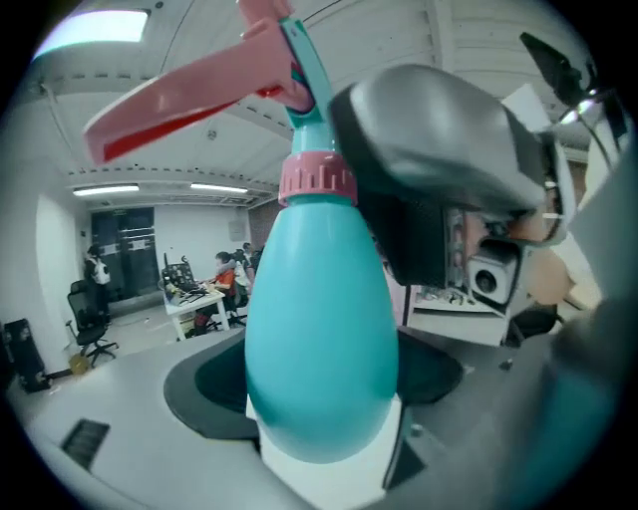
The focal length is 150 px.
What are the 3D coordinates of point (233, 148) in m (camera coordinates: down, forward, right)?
(-1.852, 2.107, -1.468)

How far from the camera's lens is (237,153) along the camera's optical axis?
2.285 m

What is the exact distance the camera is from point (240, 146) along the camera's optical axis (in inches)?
82.74

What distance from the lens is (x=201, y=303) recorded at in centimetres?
129.4

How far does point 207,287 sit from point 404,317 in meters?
2.028

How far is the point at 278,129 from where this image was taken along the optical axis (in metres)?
1.703

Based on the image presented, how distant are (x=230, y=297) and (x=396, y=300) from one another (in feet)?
6.690

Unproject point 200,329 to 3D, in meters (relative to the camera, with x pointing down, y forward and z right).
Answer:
(1.001, 1.605, -1.573)

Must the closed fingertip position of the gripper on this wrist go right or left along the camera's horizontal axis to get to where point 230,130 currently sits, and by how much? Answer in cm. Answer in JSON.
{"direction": "left", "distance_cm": 128.2}

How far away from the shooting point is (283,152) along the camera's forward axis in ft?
8.440

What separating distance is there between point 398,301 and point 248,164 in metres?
3.560

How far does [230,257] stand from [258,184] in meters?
2.626

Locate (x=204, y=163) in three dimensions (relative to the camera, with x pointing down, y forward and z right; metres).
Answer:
(-1.796, 2.285, -2.225)

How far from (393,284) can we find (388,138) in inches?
47.85

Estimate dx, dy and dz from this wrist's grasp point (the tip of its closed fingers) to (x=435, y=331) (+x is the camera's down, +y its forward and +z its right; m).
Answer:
(0.980, 1.498, 1.571)

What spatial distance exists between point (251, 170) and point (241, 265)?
2.385 m

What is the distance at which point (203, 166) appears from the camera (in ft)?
7.797

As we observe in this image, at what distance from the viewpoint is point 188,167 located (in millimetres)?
2210

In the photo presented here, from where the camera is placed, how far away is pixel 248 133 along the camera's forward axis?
1.821 meters

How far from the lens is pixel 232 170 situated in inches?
113.09
